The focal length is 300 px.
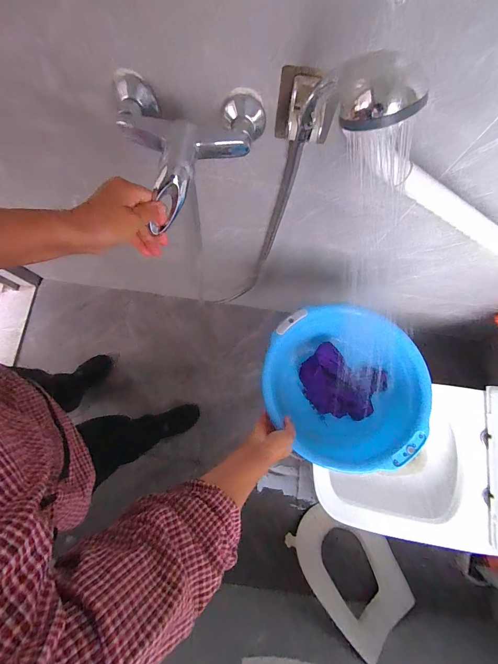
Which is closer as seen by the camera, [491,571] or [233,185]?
[233,185]

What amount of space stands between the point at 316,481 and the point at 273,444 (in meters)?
0.459

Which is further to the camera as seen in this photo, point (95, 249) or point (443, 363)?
point (443, 363)

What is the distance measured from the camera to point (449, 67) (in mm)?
312

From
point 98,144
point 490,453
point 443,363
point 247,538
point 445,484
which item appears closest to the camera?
point 98,144

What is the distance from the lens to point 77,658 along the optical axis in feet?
0.614

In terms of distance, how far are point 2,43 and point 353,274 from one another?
78.3cm

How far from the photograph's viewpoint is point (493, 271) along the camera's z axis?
67.6 centimetres

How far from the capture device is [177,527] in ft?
1.043

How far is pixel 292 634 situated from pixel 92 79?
4.148ft

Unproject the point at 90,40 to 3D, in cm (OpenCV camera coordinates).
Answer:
(-18.2, -33.6, 34.1)

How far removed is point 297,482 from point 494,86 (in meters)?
1.227

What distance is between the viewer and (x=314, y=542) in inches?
40.59

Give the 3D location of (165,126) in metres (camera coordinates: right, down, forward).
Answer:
(-0.105, -0.258, 0.371)

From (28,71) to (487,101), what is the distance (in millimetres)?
577

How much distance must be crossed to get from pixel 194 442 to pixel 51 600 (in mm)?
981

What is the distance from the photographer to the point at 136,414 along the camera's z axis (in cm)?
110.7

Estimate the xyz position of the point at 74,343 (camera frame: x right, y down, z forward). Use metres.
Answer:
(-0.697, 0.045, 1.179)

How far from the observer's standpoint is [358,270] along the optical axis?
79.8 cm

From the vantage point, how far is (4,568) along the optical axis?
6.59 inches

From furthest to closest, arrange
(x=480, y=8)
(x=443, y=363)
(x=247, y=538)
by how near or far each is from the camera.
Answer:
(x=443, y=363) > (x=247, y=538) > (x=480, y=8)

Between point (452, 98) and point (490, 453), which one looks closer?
point (452, 98)

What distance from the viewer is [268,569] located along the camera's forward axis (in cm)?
101.2
